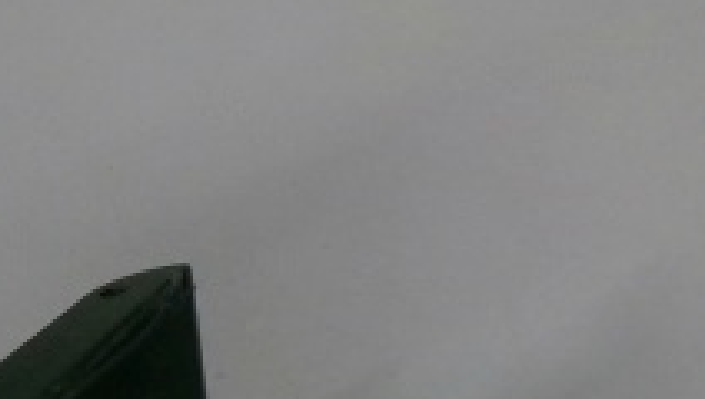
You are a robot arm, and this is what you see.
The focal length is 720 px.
The depth gap between the spot at (247, 347) and the farther spot at (261, 121) is 0.035 m.
The distance between the camera and the spot at (493, 214) comes out to 0.158 m.
The spot at (673, 374) and the spot at (141, 101) differ in depth, and the closer of them is the spot at (673, 374).
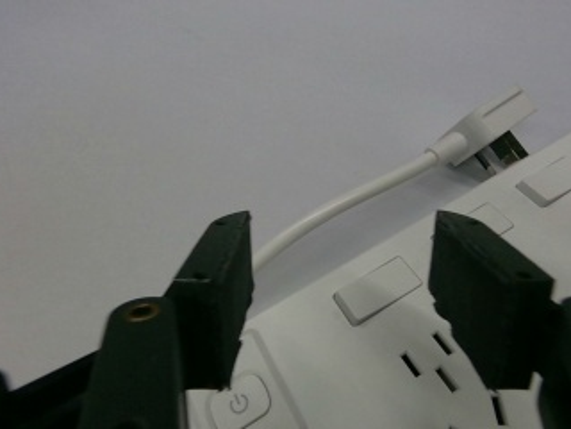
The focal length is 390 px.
The depth gap between the spot at (555, 313) and the farther spot at (206, 168) is 0.156 m.
The distance between the camera and the spot at (261, 233) comes out to 0.189 m.
The spot at (150, 95) and the spot at (375, 210) differ in depth, and the closer of them is the spot at (375, 210).
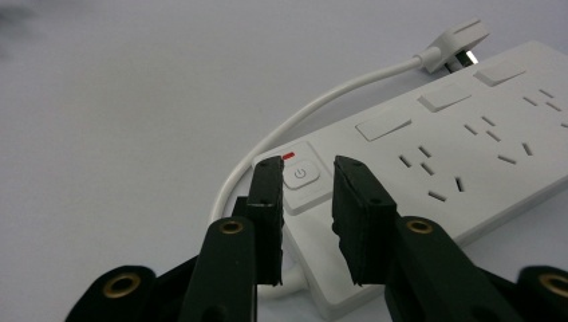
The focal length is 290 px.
The distance between the camera and the spot at (202, 309) comes out to 0.049 m.
The spot at (548, 144) and the spot at (219, 57) differ in depth, and the closer of them is the spot at (548, 144).
